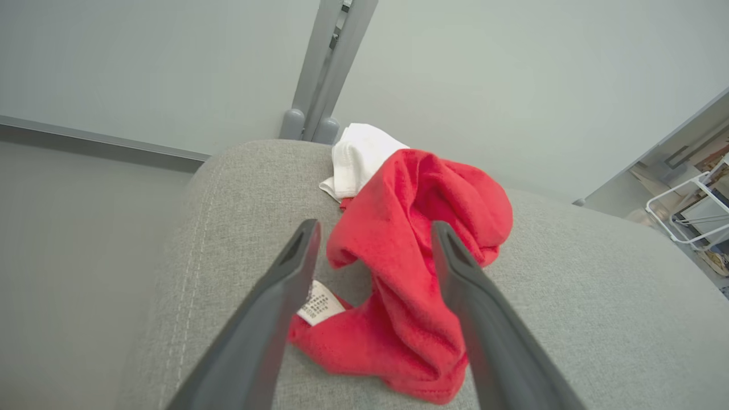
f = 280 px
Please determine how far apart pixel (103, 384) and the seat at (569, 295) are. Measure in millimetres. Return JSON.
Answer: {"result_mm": 592}
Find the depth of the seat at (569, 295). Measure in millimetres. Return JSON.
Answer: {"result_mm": 271}
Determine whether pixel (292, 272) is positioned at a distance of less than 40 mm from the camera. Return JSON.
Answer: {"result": false}
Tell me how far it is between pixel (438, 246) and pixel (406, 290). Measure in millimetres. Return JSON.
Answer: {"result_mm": 37}
